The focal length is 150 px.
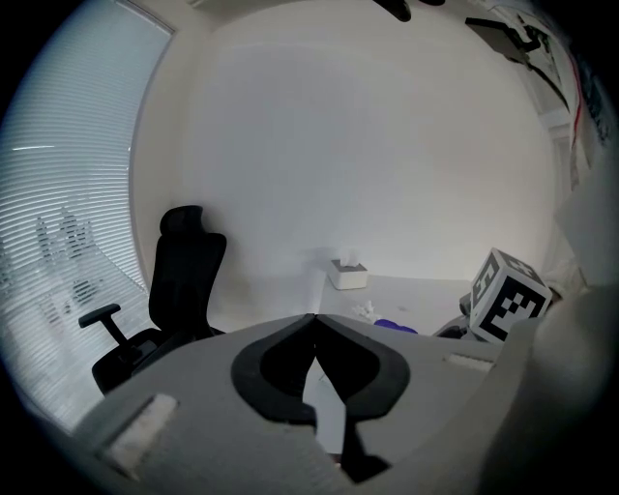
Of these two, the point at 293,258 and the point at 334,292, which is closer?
the point at 334,292

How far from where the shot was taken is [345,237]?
0.585 meters

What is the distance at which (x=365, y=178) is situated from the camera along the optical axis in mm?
515

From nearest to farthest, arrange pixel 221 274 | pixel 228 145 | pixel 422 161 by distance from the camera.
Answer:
1. pixel 422 161
2. pixel 228 145
3. pixel 221 274

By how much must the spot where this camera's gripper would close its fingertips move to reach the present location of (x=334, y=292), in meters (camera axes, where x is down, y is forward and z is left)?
(0.115, 0.372, -0.070)

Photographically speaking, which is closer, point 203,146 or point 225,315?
point 203,146

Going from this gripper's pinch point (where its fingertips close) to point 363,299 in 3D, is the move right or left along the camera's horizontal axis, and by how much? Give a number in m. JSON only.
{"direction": "right", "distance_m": 0.163}

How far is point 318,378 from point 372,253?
0.493 m

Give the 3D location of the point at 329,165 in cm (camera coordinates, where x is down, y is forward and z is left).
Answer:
(-30.3, 52.6, -7.0)

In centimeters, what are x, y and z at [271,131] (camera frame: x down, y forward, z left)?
(-47.7, 52.2, 17.1)

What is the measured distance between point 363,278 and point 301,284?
300 millimetres

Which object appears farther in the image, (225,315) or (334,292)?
(225,315)

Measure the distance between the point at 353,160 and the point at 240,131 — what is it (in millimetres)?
530

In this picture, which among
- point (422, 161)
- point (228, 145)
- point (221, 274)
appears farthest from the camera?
point (221, 274)

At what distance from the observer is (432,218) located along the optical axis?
50.1 centimetres

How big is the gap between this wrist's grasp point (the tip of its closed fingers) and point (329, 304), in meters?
0.342

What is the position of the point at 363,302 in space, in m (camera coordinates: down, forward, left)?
(0.187, 0.431, -0.165)

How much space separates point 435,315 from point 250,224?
2.603 ft

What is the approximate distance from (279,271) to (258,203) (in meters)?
0.326

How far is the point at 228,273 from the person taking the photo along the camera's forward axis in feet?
2.417

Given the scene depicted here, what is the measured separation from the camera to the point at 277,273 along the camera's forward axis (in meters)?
0.684

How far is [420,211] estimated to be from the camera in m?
0.505

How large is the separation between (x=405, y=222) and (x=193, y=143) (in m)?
1.134

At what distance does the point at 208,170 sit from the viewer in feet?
1.990

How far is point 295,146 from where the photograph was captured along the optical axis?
52.5cm

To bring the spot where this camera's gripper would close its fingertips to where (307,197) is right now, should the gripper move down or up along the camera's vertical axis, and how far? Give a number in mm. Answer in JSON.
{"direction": "up", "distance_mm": 238}

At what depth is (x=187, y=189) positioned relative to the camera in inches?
25.63
